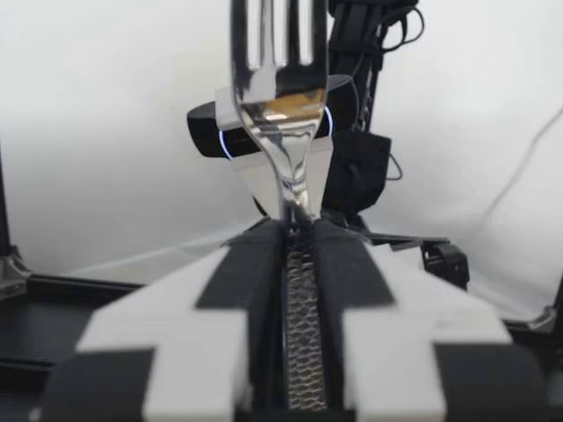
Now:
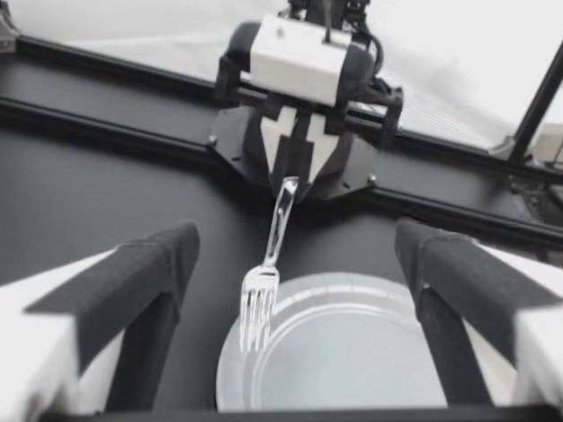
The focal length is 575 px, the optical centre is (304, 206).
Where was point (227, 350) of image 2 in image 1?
out of view
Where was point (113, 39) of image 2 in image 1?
[125, 257]
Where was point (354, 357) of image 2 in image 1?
out of view
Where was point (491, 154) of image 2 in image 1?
[532, 329]
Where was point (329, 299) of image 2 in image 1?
out of view
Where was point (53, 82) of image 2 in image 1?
[62, 323]
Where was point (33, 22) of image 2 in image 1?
[45, 256]
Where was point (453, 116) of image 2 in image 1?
[483, 286]
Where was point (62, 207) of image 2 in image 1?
out of view
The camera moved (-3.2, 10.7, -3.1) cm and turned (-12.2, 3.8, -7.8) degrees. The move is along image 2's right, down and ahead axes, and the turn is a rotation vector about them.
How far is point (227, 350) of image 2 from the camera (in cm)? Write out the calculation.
Match in image 1: out of view, so can't triangulate
Estimated depth ~ 43.0 cm
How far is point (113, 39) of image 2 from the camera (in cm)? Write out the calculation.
Match in image 1: (125, 257)
Lens distortion: small
Without the rotation = (125, 257) rotated by (12.2, -3.8, 7.8) degrees = (83, 106)
Shift in y = 106 - 39 = 67 px
Pixels from centre = 106 - 206 = -100 px
Depth = (focal length * move down - pixels from centre * move ahead) / shift = (575 * 10.7 - (-100) * (-3.1)) / 67 = (6152.5 - 310) / 67 = 5842.5 / 67 = 87.2 cm
